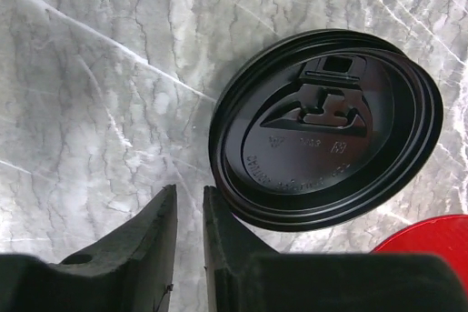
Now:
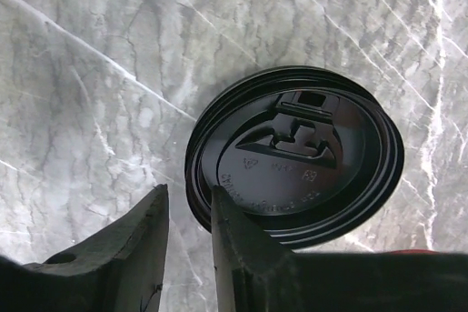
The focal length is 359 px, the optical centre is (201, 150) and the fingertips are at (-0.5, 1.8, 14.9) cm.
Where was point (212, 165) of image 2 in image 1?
[237, 148]
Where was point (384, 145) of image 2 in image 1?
[419, 107]
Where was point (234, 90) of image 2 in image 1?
[255, 64]
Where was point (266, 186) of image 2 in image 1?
[295, 164]
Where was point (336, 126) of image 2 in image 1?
[365, 91]
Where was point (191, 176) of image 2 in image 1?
[216, 162]
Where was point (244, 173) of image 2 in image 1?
[271, 152]
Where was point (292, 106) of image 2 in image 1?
[317, 75]
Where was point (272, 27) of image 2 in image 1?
out of view
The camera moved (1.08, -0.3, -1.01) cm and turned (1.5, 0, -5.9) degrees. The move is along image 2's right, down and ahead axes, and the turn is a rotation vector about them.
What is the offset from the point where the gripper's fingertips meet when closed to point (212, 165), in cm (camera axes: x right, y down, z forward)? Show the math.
Match in image 1: (237, 148)
Lens distortion: small
Corrected for the turn = (237, 148) rotated by (-1.5, 0, 5.9) degrees = (237, 161)
Parallax in x = 237 - 212 = 25 px
Pixels from centre = 237 - 201 = 36 px
Depth = (focal length * move right - pixels from centre * move ahead) / parallax = (359 * 1.08 - 36 * (-1.01)) / 25 = (387.72 - (-36.36)) / 25 = 424.08 / 25 = 17.0 cm
Right of the camera = (x - centre x) * depth / focal length = (212 - 201) * 17.0 / 359 = 0.5 cm
Down from the camera = (y - centre y) * depth / focal length = (165 - 150) * 17.0 / 359 = 0.7 cm
Offset = (right, down, depth) - fingertips = (0.5, 0.7, 17.0) - (-0.5, 1.8, 14.9) = (1.0, -1.1, 2.1) cm
Is that point where the fingertips would close? no
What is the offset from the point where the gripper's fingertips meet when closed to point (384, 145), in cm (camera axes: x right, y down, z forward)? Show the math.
Match in image 1: (419, 107)
Lens distortion: small
Corrected for the turn = (419, 107) rotated by (-1.5, 0, 5.9) degrees = (421, 139)
Parallax in x = 421 - 384 = 37 px
Pixels from centre = 421 - 201 = 220 px
Depth = (focal length * move right - pixels from centre * move ahead) / parallax = (359 * 1.08 - 220 * (-1.01)) / 37 = (387.72 - (-222.2)) / 37 = 609.92 / 37 = 16.5 cm
Right of the camera = (x - centre x) * depth / focal length = (384 - 201) * 16.5 / 359 = 8.4 cm
Down from the camera = (y - centre y) * depth / focal length = (145 - 150) * 16.5 / 359 = -0.2 cm
Offset = (right, down, depth) - fingertips = (8.4, -0.2, 16.5) - (-0.5, 1.8, 14.9) = (8.9, -2.0, 1.6) cm
Is that point where the fingertips would close? no
